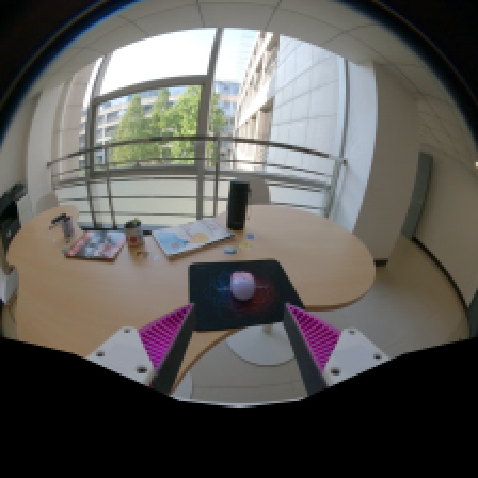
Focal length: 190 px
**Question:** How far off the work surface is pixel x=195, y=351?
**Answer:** It's 0.000 m up.

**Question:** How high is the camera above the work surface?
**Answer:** The camera is at 0.376 m.

